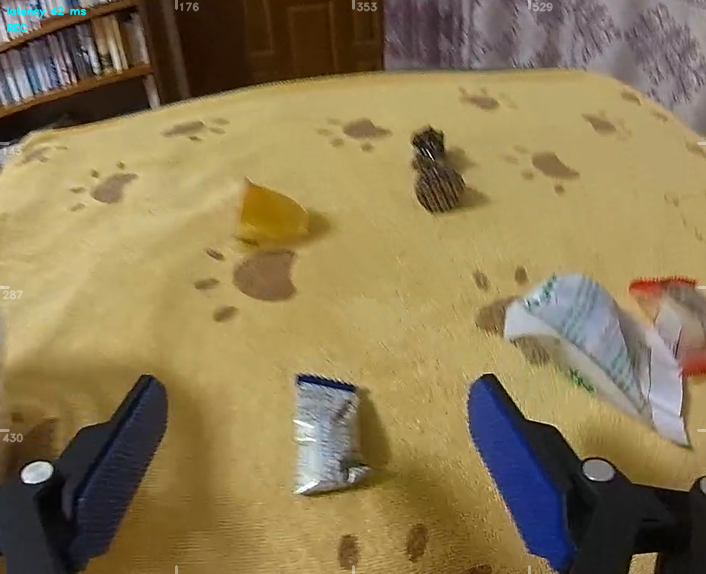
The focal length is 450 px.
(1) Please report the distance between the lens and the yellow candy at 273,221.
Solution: 254 millimeters
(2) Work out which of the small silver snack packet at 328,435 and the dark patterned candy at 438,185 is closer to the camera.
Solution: the small silver snack packet
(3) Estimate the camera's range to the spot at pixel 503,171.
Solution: 325 millimeters
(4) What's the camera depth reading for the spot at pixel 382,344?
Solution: 212 millimeters
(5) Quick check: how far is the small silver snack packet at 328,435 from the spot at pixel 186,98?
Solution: 1728 millimeters
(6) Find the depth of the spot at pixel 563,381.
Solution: 191 millimeters
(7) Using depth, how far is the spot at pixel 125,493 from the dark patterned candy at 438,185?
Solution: 248 millimeters
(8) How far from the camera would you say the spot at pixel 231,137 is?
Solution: 374 millimeters
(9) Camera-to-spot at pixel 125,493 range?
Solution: 77 millimeters
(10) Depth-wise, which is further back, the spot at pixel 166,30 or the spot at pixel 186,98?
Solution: the spot at pixel 186,98
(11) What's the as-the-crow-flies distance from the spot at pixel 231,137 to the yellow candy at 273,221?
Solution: 166 millimeters
